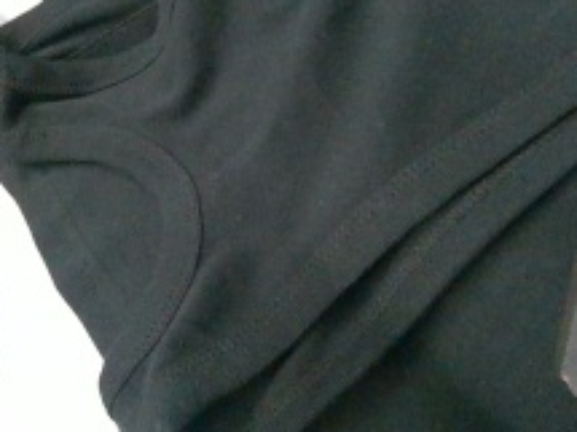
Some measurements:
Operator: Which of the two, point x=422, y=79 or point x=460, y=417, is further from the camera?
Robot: Point x=422, y=79
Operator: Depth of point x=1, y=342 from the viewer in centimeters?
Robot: Around 22.0 cm
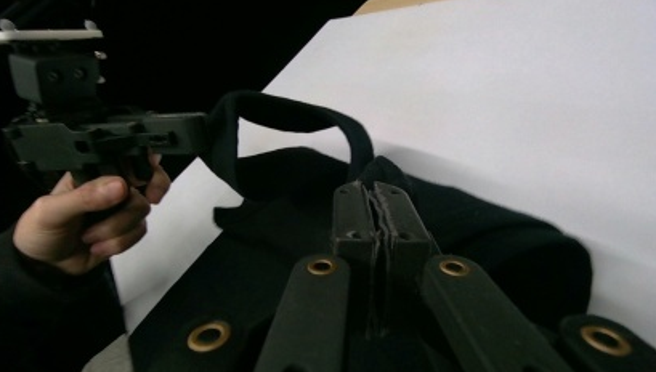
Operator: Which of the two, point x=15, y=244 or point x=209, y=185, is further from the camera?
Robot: Point x=209, y=185
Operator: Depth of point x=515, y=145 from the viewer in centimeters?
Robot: Around 22.7 cm
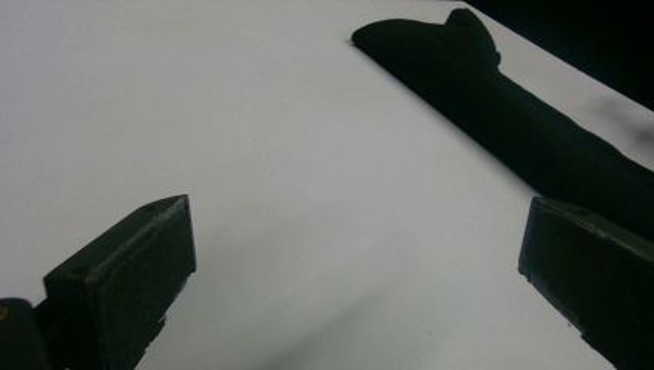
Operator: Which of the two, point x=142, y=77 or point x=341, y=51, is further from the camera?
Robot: Point x=341, y=51
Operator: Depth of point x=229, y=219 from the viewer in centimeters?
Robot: Around 17.9 cm
